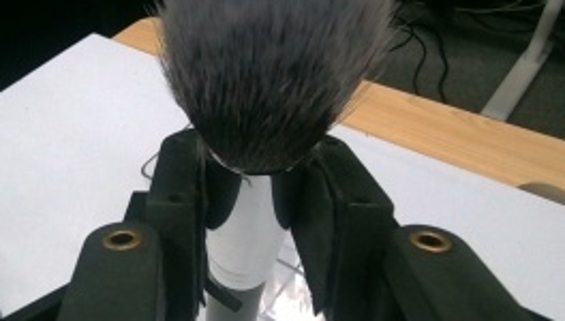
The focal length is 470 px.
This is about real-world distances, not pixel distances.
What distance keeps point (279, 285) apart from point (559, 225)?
0.208 metres

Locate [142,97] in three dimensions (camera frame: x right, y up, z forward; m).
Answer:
(-0.156, 0.070, 0.500)

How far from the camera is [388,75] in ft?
5.341

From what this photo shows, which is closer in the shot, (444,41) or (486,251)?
(486,251)

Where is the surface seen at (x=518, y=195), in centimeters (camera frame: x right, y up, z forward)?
(17.9, -2.7, 38.6)

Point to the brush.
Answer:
[264, 41]

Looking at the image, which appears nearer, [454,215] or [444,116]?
[454,215]

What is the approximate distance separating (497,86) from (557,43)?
12.82 inches

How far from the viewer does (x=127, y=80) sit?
522 millimetres

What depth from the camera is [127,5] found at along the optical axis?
138.6cm

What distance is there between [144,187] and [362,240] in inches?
14.01

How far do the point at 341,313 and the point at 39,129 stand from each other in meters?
0.473

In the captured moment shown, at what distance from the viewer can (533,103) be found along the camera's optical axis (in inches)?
58.92

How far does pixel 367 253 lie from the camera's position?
0.080 metres

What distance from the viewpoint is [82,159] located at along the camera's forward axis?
1.424ft

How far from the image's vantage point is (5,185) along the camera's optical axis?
41.2 centimetres

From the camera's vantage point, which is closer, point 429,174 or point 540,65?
point 429,174

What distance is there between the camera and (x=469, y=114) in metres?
0.486
